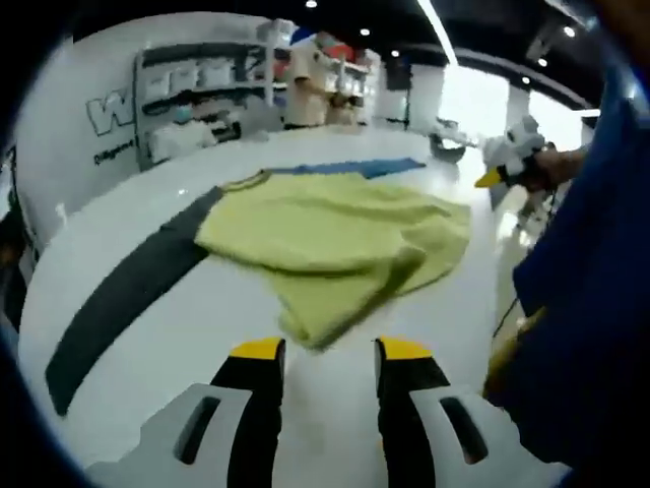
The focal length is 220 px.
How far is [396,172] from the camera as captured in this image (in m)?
0.51

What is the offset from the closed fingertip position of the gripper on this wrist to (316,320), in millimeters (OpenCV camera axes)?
(-8, 8, 34)

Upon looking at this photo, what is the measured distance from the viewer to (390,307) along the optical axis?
17.5 cm

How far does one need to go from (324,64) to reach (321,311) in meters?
1.71

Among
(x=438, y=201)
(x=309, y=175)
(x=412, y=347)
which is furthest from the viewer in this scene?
(x=309, y=175)

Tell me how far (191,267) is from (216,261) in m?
0.03

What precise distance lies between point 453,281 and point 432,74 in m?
5.59

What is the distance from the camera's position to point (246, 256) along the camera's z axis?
0.21 meters

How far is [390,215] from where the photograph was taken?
288 mm

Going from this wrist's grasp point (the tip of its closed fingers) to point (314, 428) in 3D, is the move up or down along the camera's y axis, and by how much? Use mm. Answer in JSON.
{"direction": "down", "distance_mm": 61}

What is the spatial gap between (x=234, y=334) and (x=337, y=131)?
1.31 metres

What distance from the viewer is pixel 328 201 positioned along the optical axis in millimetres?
315

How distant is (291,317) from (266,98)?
8.944ft

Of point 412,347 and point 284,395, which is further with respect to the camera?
point 284,395

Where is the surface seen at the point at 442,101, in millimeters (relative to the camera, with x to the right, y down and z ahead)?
(2532, -3239, 3605)

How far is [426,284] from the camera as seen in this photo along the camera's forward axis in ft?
0.64

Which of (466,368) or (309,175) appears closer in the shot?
(466,368)

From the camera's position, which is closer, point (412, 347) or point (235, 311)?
point (412, 347)

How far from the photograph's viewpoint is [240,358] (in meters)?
0.08

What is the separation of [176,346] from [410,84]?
2.19 meters

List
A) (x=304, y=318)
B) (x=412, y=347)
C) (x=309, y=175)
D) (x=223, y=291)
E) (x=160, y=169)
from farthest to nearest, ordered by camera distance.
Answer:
1. (x=160, y=169)
2. (x=309, y=175)
3. (x=223, y=291)
4. (x=304, y=318)
5. (x=412, y=347)

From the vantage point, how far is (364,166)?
512 mm

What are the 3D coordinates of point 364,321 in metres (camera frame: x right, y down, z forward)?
(0.027, 0.062, 0.164)

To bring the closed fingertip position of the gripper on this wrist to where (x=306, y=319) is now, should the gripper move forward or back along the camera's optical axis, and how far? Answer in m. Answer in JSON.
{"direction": "forward", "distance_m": 0.035}

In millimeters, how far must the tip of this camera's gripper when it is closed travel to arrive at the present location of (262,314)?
70

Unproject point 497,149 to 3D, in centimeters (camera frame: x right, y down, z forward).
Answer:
(292.1, -165.5, 266.8)

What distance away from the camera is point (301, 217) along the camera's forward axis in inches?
11.30
